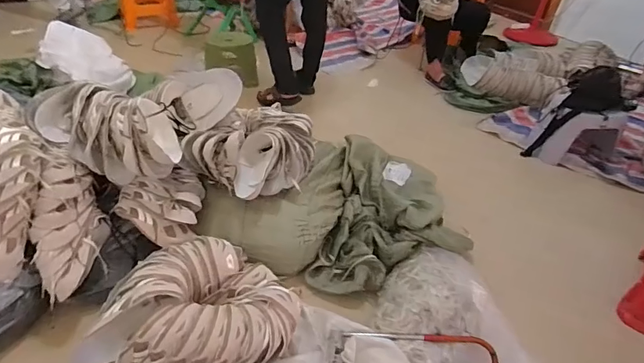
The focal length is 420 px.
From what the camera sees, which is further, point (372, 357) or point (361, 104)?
point (361, 104)

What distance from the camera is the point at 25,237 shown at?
998 millimetres

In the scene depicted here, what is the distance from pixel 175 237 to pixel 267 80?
4.309 feet

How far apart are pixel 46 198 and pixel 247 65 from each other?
1275 millimetres

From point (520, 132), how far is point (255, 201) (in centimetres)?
121.2

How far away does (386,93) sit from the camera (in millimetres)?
2177

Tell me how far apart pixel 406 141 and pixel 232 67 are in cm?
90.3

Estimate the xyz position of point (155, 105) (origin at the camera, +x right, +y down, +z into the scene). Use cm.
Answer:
(-47.8, -21.9, 119.1)

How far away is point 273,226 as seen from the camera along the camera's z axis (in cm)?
116.9

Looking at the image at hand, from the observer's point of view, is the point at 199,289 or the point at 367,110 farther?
the point at 367,110

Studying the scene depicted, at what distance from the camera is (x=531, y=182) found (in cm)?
174.1

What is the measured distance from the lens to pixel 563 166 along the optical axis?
163.1 cm

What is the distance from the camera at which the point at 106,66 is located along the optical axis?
173.9cm

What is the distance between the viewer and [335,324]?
1.066m

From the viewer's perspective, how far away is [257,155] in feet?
4.171

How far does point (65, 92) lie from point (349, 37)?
181.6cm

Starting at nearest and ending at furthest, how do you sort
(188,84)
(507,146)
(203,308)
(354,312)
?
(203,308), (354,312), (188,84), (507,146)

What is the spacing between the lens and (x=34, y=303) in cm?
98.6

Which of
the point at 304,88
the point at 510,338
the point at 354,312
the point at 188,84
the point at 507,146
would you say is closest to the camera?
the point at 510,338

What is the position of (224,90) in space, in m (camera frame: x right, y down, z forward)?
(-0.291, -0.272, 1.246)

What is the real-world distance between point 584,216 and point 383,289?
88.1cm

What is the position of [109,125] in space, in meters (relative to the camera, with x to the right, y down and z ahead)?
(-0.567, -0.150, 1.104)
